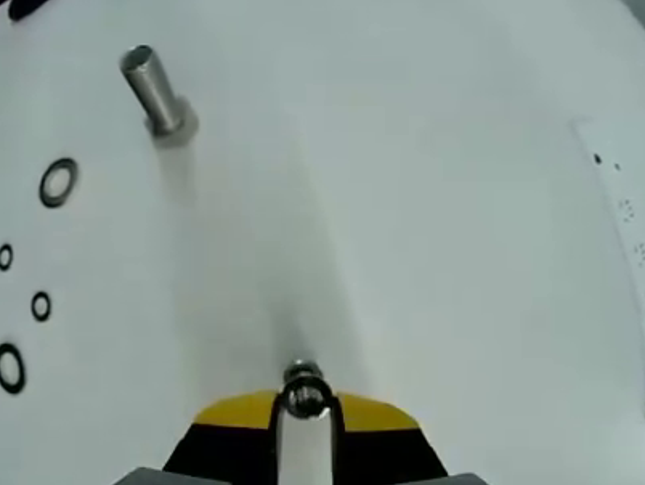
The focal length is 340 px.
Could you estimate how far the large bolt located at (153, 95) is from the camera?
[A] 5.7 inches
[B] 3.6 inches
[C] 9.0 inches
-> [A]
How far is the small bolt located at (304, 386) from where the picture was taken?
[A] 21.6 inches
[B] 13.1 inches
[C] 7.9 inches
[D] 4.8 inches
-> [D]
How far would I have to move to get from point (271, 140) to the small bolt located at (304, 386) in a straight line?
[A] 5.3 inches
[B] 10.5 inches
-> [A]
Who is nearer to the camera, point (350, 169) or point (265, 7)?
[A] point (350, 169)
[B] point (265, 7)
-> [A]
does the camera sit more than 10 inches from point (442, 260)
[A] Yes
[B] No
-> [B]
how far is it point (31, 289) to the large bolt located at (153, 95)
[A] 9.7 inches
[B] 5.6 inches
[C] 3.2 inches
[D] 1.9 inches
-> [B]
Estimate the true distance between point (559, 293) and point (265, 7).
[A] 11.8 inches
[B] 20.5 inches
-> [A]
